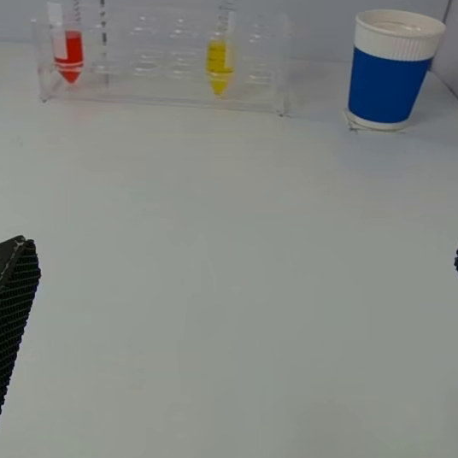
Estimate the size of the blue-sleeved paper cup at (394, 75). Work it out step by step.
True span ≈ 10.8 cm
Edge pixels: (390, 129), (401, 11)
Apparent span = √((401 − 390)² + (129 − 11)²) = 119 px
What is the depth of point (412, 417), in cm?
25.9
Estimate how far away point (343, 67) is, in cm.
65.2
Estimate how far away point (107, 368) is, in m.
0.273
